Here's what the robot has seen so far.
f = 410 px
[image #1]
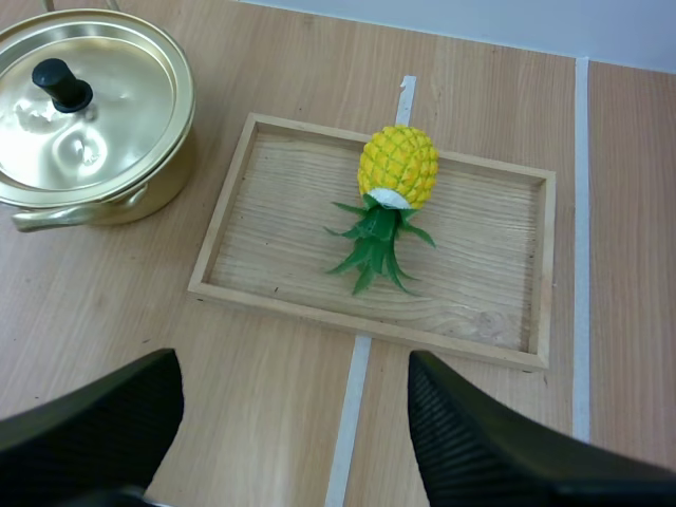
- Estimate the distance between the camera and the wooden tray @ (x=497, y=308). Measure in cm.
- 31.2 centimetres
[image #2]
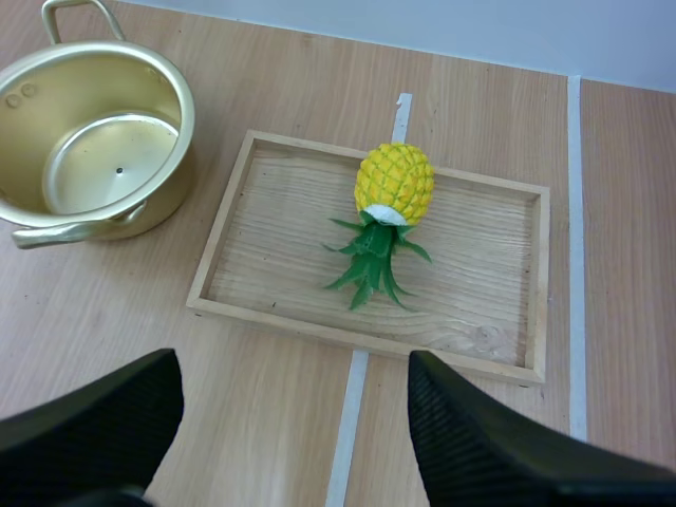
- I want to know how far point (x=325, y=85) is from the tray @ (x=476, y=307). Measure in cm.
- 25.4 centimetres
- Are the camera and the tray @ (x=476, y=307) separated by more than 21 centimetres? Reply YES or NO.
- YES
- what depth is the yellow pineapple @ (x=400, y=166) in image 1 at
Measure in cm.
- 28.5 centimetres
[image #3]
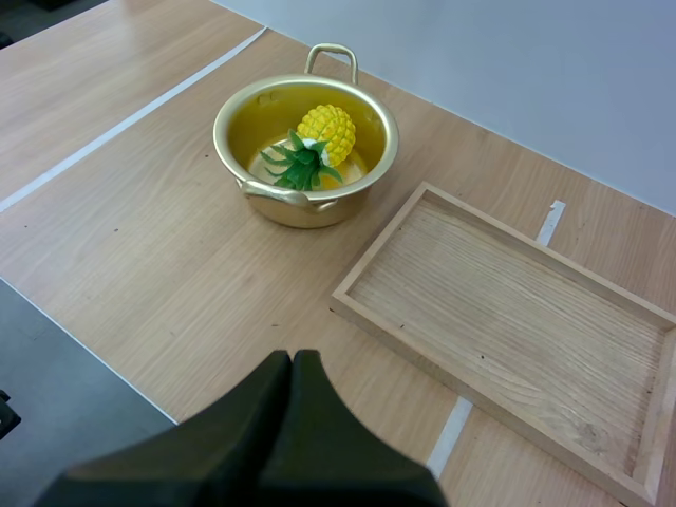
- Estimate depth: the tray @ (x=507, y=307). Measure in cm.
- 35.8 centimetres
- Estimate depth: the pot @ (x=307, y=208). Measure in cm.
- 33.2 centimetres
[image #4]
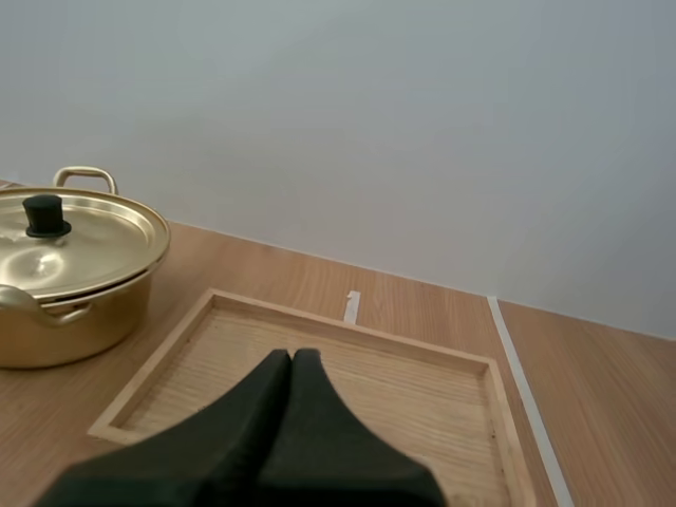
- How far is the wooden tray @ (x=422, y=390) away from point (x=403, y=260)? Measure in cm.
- 19.7 centimetres
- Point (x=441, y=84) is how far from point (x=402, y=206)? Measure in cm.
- 13.3 centimetres
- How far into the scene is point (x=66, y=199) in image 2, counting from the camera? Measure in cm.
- 34.1 centimetres
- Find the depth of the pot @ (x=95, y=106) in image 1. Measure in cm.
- 28.4 centimetres
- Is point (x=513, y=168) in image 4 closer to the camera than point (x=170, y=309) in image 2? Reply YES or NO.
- NO
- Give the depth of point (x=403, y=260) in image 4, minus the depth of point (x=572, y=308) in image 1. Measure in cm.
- 17.3 centimetres
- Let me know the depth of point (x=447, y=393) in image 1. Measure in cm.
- 8.7 centimetres
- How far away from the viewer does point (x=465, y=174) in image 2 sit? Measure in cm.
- 34.2 centimetres
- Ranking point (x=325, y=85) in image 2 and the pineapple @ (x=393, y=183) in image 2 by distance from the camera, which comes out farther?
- Point (x=325, y=85) in image 2
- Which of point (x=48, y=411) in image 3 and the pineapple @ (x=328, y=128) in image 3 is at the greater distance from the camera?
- Point (x=48, y=411) in image 3
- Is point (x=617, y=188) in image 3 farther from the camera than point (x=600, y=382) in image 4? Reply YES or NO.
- YES
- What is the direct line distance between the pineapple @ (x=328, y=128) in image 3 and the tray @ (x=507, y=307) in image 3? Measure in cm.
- 23.3 centimetres
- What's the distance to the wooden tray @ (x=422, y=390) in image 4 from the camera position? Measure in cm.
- 32.7 centimetres
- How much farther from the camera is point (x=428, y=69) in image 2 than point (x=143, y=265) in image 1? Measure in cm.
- 8.4 centimetres
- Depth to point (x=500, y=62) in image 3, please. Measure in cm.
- 43.3 centimetres
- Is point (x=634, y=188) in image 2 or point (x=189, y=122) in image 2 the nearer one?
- Point (x=189, y=122) in image 2
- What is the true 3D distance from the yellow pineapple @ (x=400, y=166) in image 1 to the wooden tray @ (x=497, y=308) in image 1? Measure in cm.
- 13.1 centimetres
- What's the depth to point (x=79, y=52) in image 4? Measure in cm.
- 43.2 centimetres
